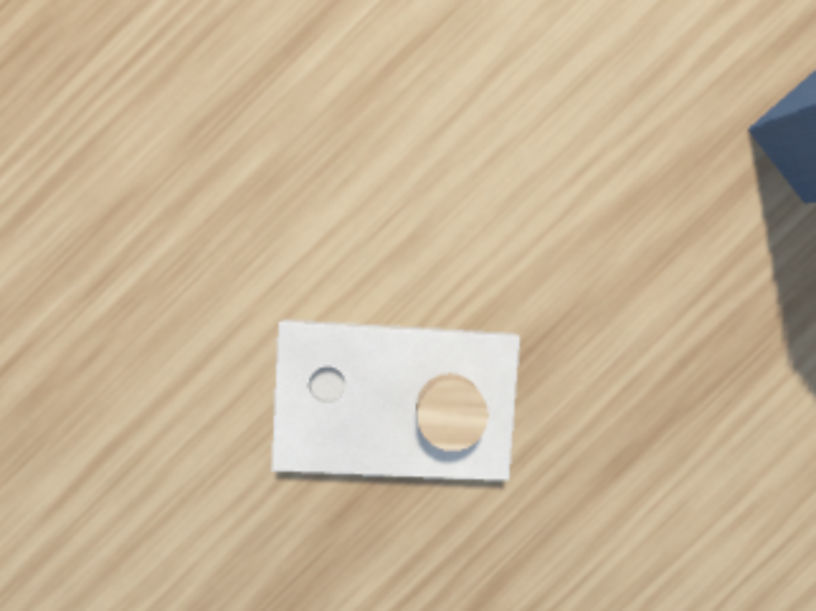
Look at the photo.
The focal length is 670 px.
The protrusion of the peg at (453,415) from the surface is 0.6 inches.
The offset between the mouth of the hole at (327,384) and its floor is 0.2 inches.
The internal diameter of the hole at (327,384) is 0.5 inches.
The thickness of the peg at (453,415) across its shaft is 0.9 inches.
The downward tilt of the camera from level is 86 deg.
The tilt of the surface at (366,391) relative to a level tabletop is 0 deg.
